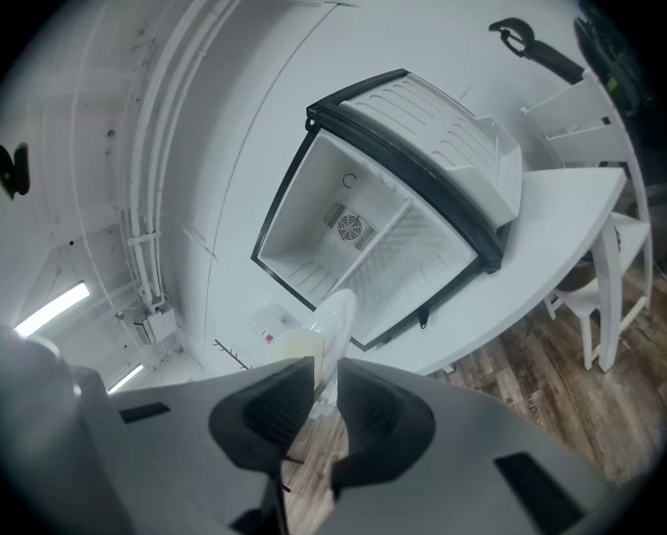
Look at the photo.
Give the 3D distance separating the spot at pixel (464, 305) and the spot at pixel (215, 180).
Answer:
about 1742 mm
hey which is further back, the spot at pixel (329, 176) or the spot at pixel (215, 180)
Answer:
the spot at pixel (215, 180)
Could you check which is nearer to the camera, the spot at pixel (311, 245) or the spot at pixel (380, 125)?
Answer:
the spot at pixel (380, 125)
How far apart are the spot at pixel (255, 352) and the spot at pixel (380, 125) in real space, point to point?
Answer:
about 2405 mm
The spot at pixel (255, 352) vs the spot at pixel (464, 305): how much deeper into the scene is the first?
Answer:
about 1615 mm
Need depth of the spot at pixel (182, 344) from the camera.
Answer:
about 3130 mm
